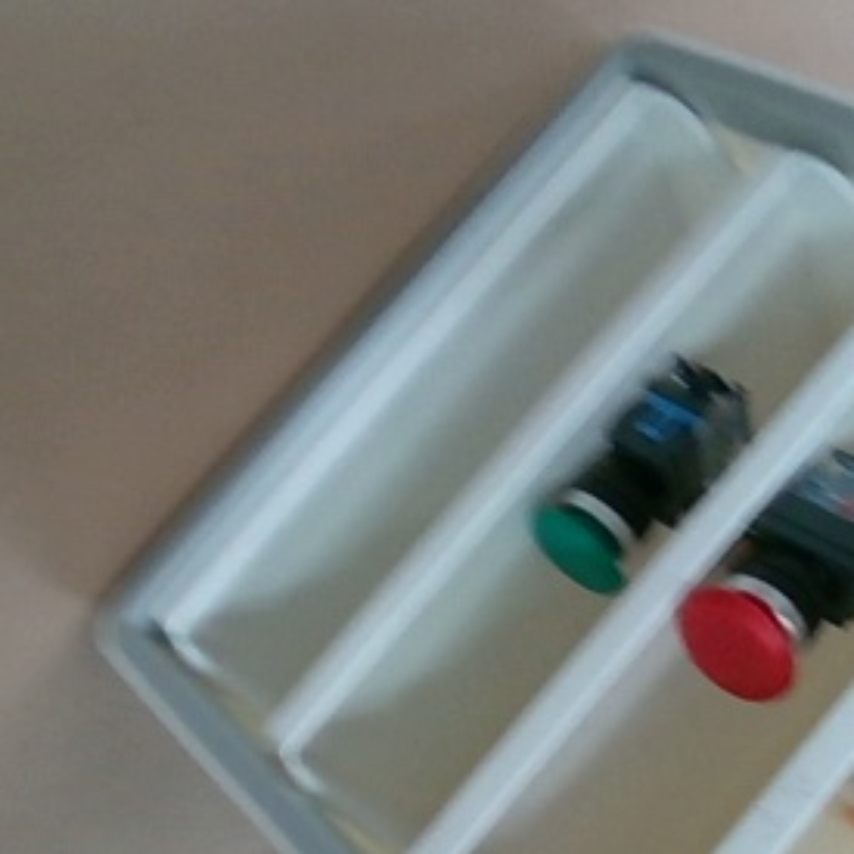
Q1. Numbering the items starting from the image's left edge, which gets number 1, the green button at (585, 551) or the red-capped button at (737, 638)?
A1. the green button

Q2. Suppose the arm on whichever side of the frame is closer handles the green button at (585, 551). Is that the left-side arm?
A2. no

